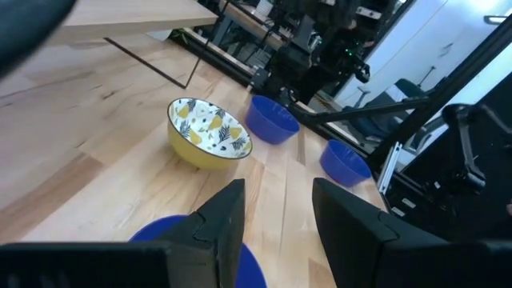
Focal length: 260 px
From the wrist camera view, how far is the blue bowl at (270, 122) from the fingertips? No need to be exact.
roughly 0.39 metres

